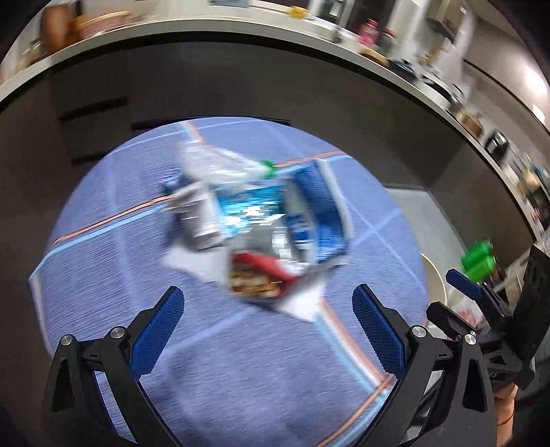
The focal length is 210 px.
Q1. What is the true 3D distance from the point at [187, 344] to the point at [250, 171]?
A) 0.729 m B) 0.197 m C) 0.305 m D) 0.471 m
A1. B

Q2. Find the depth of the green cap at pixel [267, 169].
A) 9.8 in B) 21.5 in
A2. A

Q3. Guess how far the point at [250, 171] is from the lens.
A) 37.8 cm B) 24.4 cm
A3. B

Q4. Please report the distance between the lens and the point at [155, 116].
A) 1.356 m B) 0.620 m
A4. B

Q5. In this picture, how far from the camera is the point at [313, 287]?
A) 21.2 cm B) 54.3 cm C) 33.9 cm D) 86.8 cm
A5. A

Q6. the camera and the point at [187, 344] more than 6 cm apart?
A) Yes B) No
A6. A

